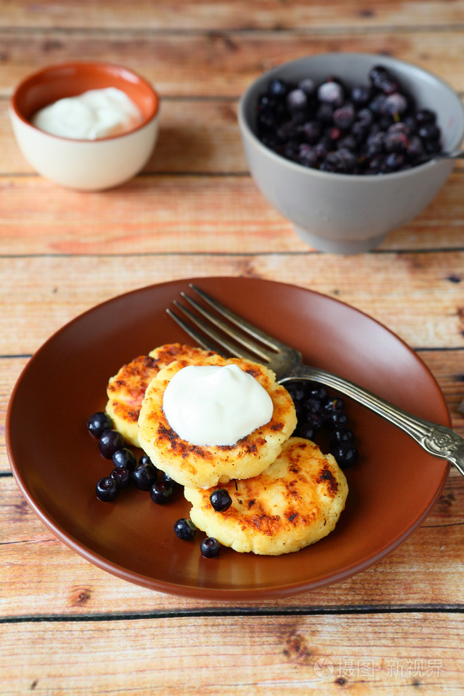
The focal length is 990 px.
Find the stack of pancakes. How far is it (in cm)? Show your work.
Pixel: (244, 468)
Endpoints: (119, 372), (330, 531)
Span in the image = sqrt((330 - 119)^2 + (531 - 372)^2) = 264 px
True span: about 11.8 cm
Distance from the camera = focal length * true span / span in the image = 990 * 11.8 / 264 = 44.2 cm
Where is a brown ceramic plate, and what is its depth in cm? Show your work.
Pixel: (149, 524)
Endpoints: (9, 441), (448, 465)
Span in the image = sqrt((448 - 9)^2 + (465 - 441)^2) = 440 px
True span: about 20.8 cm
Distance from the camera = focal length * true span / span in the image = 990 * 20.8 / 440 = 46.8 cm
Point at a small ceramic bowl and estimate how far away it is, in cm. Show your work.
Pixel: (84, 152)
Endpoints: (10, 105), (152, 147)
Span in the image = sqrt((152 - 10)^2 + (147 - 105)^2) = 148 px
True span: about 9.6 cm
Distance from the camera = focal length * true span / span in the image = 990 * 9.6 / 148 = 64.2 cm
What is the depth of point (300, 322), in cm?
53.8
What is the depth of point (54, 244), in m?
0.632
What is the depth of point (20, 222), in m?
0.647
